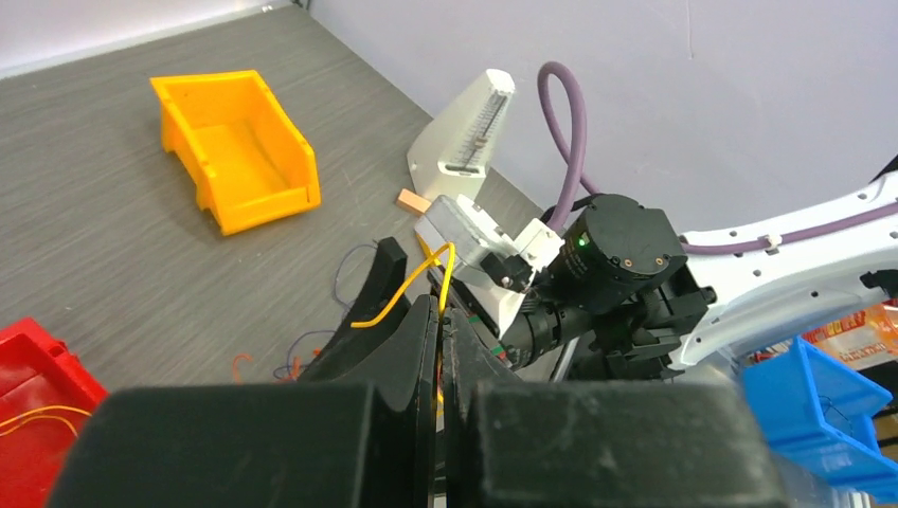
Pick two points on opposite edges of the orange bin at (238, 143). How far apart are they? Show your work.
Actual size ~ 18.4 cm
Edges: (214, 74), (261, 223)
Size in the image = sqrt((261 - 214)**2 + (223 - 74)**2) = 156 px
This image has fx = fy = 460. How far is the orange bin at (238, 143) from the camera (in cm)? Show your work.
Distance = focal length * actual size / size in the image = 460 * 18.4 / 156 = 54.3 cm
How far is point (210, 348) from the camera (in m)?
0.442
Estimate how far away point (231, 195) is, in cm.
54.0
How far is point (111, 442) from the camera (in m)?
0.031
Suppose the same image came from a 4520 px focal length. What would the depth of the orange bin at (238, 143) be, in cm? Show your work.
Distance = focal length * actual size / size in the image = 4520 * 18.4 / 156 = 533.1 cm
